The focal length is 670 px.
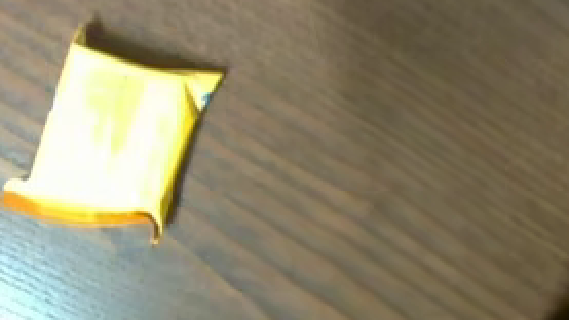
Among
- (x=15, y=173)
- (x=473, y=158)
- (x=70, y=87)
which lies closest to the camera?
(x=70, y=87)

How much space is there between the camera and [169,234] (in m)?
0.303

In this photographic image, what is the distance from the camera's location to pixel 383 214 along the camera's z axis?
314 millimetres

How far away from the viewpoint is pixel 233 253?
1.003 feet

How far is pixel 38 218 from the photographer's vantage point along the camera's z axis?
29.5 cm

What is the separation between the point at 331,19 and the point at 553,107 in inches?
4.77

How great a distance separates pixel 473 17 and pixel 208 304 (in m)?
0.185

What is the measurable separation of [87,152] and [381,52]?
0.448 ft

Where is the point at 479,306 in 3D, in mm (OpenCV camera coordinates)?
(97, 73, 320)

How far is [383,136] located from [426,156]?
0.078ft

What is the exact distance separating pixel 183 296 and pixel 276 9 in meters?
0.135

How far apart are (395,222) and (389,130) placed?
0.145 ft

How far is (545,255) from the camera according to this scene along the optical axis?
1.065 ft

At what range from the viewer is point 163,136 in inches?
10.94

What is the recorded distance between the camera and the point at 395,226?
1.032 feet

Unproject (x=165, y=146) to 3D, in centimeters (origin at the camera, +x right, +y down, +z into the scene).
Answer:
(-4.7, -0.5, 27.9)

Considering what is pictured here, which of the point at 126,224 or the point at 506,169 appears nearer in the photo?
the point at 126,224

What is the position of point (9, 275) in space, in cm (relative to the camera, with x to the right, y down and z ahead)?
(-11.3, 4.8, 29.4)

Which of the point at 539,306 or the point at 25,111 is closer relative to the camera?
the point at 25,111

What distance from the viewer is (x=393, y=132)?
314mm

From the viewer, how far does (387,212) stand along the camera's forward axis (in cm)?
31.4

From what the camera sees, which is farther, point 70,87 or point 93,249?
point 93,249

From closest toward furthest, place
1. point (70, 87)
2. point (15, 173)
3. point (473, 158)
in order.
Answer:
point (70, 87)
point (15, 173)
point (473, 158)
